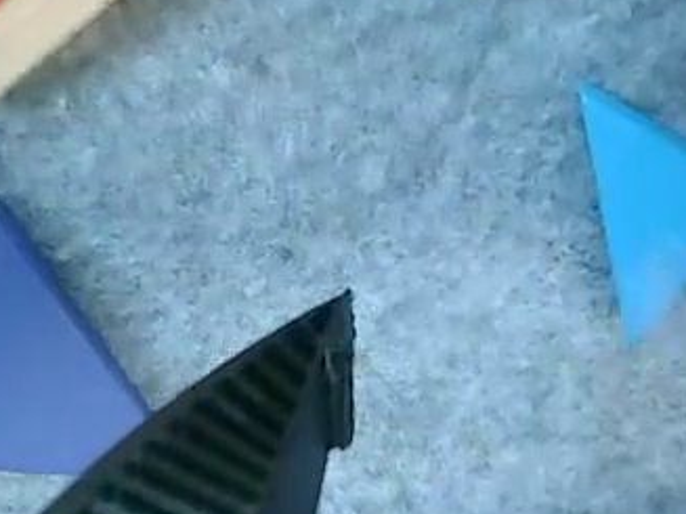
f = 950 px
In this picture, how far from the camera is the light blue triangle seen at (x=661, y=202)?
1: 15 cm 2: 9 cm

1: 15 cm

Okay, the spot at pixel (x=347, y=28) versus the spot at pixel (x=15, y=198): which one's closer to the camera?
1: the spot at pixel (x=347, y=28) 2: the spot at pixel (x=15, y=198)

1: the spot at pixel (x=347, y=28)

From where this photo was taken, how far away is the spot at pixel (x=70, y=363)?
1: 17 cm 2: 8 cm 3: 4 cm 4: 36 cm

1: 17 cm

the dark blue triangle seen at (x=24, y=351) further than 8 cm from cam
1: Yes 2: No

1: Yes

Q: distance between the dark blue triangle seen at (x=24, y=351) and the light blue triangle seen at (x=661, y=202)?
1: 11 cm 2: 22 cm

1: 11 cm

